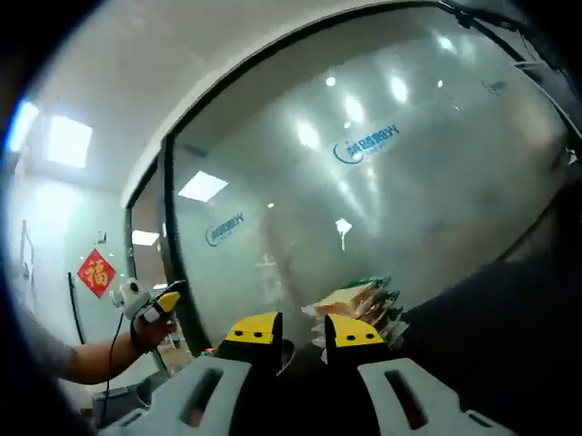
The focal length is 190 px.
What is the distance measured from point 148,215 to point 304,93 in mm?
1501

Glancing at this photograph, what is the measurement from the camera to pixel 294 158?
0.685 m

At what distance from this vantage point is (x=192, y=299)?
2.692 ft

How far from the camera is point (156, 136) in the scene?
4.030 feet

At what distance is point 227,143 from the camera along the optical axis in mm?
851

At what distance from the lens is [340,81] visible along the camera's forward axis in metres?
0.658

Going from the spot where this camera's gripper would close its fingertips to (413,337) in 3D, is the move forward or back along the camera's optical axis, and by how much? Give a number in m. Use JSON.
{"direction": "forward", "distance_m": 0.180}

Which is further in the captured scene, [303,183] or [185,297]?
[185,297]

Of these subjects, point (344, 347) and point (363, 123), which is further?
point (363, 123)

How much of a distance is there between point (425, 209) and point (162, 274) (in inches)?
60.37

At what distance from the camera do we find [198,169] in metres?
0.918

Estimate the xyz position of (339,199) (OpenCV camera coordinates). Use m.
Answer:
(0.120, -0.075, 0.599)

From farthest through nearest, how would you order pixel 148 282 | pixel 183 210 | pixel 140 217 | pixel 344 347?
pixel 140 217 → pixel 148 282 → pixel 183 210 → pixel 344 347

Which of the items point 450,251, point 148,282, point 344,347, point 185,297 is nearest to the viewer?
point 344,347

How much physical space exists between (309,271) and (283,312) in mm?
185

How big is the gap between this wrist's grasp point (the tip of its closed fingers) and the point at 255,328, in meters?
0.057

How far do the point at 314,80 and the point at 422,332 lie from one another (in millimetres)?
1011

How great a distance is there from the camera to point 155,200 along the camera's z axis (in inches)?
48.04

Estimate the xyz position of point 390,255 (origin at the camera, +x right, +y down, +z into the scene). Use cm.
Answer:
(26.3, 9.7, 52.0)

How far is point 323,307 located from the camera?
0.315m

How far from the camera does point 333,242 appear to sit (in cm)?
59.0

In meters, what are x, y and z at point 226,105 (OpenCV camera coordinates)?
(-0.448, -0.702, 0.929)

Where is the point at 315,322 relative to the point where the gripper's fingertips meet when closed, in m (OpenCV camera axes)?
(0.033, 0.276, 0.446)

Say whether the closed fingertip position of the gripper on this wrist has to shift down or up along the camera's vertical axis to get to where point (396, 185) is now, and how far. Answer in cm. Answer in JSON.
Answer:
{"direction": "up", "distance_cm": 17.1}

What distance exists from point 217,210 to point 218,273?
0.926 feet

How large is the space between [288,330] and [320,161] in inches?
23.93
